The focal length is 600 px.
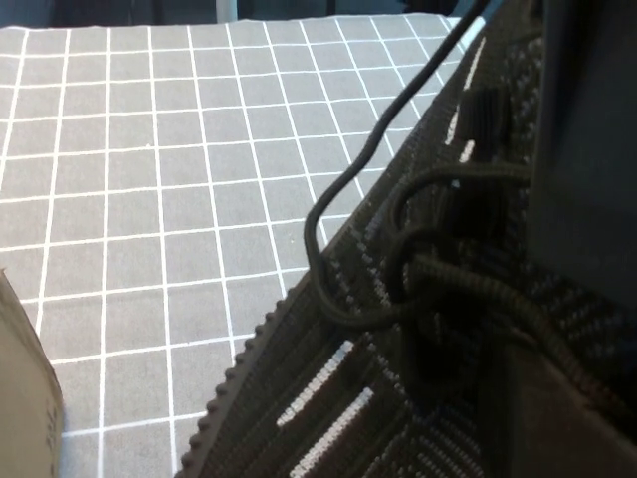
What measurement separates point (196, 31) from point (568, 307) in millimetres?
592

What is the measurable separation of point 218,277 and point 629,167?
1.157 ft

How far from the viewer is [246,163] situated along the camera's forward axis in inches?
19.48

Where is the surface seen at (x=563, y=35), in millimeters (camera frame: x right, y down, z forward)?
(35, -31, 86)

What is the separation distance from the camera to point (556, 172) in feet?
0.297

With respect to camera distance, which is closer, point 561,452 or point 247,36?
point 561,452

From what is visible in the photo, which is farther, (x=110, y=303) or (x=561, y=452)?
(x=110, y=303)

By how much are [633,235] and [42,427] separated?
0.973 ft

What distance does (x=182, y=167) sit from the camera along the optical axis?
1.597 feet

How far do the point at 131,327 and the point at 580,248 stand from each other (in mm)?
340

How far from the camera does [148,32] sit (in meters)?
0.611

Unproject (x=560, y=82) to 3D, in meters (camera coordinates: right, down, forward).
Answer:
(0.035, -0.024, 0.087)

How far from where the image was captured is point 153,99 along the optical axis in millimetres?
542

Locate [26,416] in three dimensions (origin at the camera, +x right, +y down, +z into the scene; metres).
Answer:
(-0.132, 0.075, 0.279)

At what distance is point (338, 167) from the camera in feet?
1.633

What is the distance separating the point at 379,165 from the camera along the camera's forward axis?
1.650ft

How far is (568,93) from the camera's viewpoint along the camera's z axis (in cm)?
8.7

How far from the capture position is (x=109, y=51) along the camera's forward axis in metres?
0.585

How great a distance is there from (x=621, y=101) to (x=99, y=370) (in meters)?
0.345

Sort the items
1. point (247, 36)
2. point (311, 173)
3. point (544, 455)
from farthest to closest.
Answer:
point (247, 36) → point (311, 173) → point (544, 455)

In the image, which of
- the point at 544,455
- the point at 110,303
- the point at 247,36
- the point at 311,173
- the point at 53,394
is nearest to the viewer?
the point at 544,455

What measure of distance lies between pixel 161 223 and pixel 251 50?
242 millimetres

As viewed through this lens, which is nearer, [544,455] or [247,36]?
[544,455]
